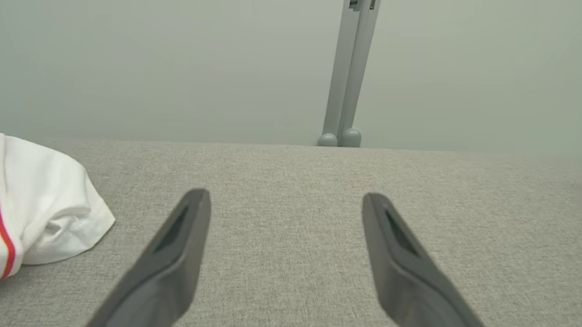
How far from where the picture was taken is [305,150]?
408mm

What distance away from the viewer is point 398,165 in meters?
0.388

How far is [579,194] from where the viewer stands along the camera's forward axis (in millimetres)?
372

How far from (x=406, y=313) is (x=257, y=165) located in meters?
0.284

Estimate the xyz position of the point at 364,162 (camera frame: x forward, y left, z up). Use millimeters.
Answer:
(386, -73, 1)

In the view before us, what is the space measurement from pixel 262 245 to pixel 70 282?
0.115 m

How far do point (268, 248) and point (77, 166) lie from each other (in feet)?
0.460

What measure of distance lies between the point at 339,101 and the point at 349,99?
2.0 centimetres

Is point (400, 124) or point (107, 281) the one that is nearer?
point (107, 281)

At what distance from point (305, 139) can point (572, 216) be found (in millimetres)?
467

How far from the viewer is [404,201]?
31.8 centimetres

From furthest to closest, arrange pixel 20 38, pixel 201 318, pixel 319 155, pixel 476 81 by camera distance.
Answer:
1. pixel 476 81
2. pixel 20 38
3. pixel 319 155
4. pixel 201 318

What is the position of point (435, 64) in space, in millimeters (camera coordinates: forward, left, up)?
(724, -265, 182)

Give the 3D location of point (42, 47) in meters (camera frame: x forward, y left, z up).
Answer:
(0.577, 0.384, 0.180)

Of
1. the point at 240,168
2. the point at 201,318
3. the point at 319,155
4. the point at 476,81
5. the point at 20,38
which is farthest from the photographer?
the point at 476,81

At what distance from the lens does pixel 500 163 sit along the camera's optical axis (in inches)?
16.86

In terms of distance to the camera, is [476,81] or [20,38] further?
[476,81]

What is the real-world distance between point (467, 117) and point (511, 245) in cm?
57.3

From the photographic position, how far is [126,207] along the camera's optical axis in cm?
27.0

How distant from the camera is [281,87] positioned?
0.679 meters

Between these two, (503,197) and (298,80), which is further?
(298,80)

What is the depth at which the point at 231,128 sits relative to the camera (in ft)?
2.293

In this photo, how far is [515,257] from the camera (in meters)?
0.269
